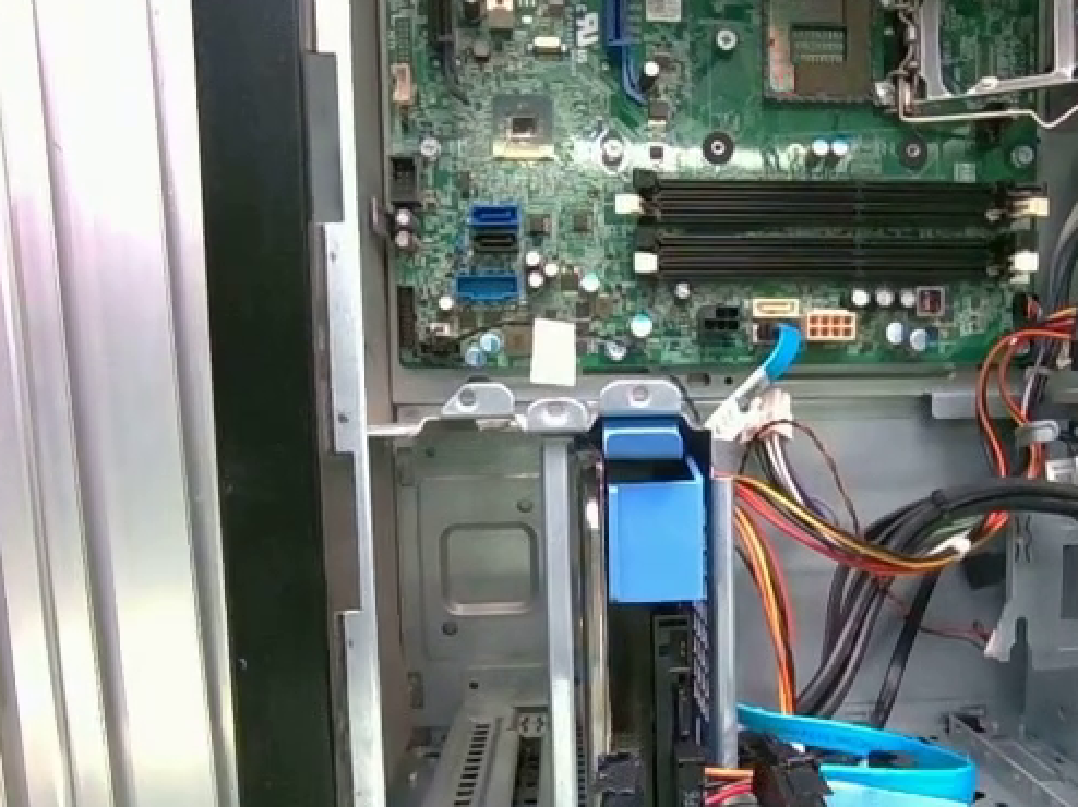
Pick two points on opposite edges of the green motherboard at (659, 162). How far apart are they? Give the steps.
Physical size ≈ 24.4 cm
Edges: (389, 162), (1035, 162)
Apparent size = 1035 − 389 = 646 px
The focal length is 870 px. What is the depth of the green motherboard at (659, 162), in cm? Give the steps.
Distance from the camera = focal length × physical size ÷ apparent size = 870 × 24.4 ÷ 646 = 32.9 cm
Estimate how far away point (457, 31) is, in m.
0.311
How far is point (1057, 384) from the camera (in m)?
0.325
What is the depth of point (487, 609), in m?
0.344
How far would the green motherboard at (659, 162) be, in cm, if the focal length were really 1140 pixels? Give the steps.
Distance from the camera = focal length × physical size ÷ apparent size = 1140 × 24.4 ÷ 646 = 43.1 cm
